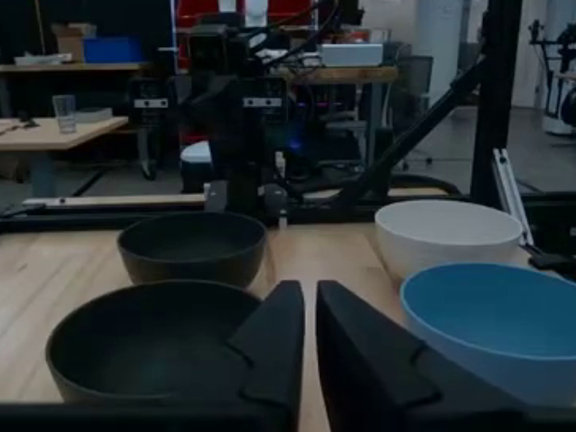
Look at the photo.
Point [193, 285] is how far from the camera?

Roughly 41.3 centimeters

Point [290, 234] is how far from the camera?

Roughly 73.3 centimeters

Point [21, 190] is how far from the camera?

Roughly 373.5 centimeters

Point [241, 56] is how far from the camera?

Roughly 59.1 centimeters

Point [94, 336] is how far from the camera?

Roughly 37.0 centimeters

